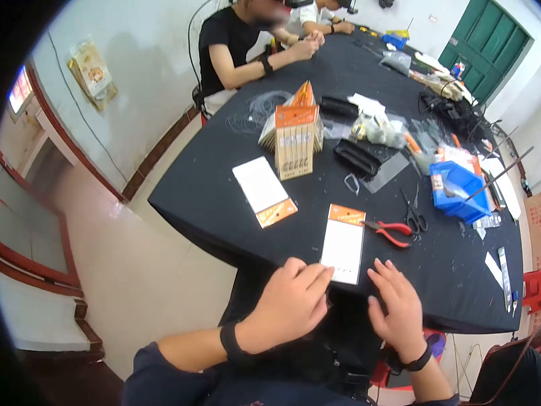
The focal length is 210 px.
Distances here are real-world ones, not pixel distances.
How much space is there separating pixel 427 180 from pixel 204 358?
2.020 ft

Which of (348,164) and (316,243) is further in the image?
(348,164)

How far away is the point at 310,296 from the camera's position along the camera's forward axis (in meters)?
0.257

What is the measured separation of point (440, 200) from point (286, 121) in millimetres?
377

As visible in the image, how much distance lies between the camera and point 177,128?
1277 millimetres

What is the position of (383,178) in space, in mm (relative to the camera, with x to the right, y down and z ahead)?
(251, -58, 417)

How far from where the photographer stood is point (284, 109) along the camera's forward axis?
31.9 centimetres

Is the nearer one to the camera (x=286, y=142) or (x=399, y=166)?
(x=286, y=142)

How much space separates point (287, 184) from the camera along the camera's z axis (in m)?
0.410

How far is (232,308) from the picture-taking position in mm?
484

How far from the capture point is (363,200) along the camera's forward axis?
0.395 meters

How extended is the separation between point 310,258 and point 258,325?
149 millimetres

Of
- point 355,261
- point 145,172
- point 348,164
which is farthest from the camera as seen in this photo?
point 145,172

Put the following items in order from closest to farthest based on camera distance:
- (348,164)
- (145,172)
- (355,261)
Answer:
(355,261) < (348,164) < (145,172)

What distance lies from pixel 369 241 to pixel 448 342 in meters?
1.340

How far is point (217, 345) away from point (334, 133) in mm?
496

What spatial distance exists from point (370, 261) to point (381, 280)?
0.060 metres

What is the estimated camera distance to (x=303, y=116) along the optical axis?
0.328 meters

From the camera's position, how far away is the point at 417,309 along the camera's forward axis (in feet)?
0.776

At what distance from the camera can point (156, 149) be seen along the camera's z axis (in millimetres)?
1183

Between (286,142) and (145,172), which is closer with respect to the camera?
(286,142)

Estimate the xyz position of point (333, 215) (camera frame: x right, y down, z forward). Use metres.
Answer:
(0.118, 0.022, 0.377)

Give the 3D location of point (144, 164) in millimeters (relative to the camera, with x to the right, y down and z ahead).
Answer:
(-810, -251, 1131)
